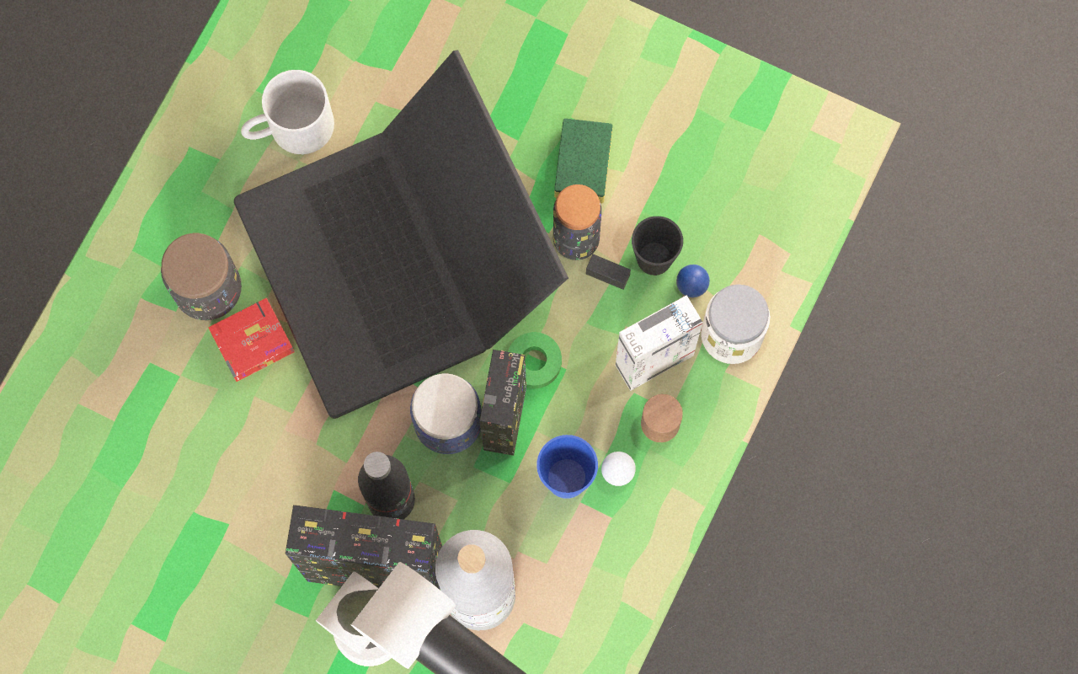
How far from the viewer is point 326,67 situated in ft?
9.245

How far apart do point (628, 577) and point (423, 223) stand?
52.8 centimetres

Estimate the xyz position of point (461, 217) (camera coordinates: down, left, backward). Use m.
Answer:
(-0.151, 0.099, -2.690)

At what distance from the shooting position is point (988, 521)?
343.2 centimetres

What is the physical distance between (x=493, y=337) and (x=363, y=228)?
22.7 cm

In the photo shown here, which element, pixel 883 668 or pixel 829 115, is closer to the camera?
pixel 829 115

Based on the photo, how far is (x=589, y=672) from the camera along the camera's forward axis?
2.618 meters

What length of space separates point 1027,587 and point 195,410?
1441 millimetres

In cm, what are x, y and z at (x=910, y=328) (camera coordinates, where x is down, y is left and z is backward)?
(-1.3, -61.5, -351.2)

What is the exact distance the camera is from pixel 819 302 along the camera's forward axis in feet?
11.562

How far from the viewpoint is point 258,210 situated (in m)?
2.756

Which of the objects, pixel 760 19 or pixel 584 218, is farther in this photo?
pixel 760 19

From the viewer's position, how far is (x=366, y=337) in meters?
2.713

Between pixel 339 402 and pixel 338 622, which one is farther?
pixel 339 402

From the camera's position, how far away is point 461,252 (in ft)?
8.874

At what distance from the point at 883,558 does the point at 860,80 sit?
2.688 ft

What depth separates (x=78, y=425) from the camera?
2.699 metres
